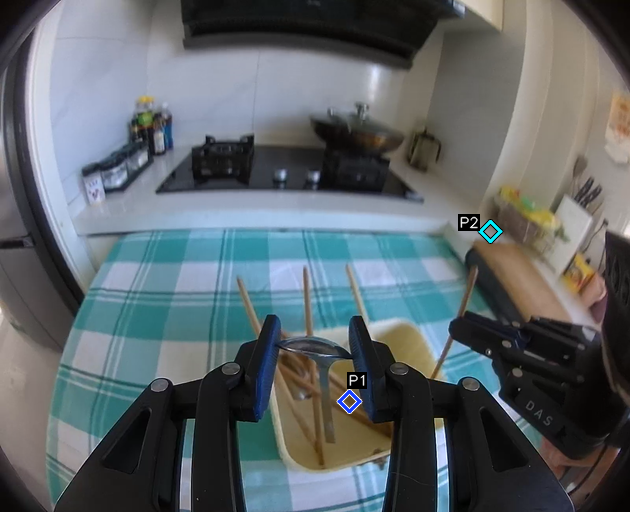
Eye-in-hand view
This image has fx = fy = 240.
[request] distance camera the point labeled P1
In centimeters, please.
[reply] 26.7cm
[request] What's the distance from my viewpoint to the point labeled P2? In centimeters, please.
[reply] 60.8cm
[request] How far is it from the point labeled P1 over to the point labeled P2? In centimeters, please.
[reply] 66.6cm
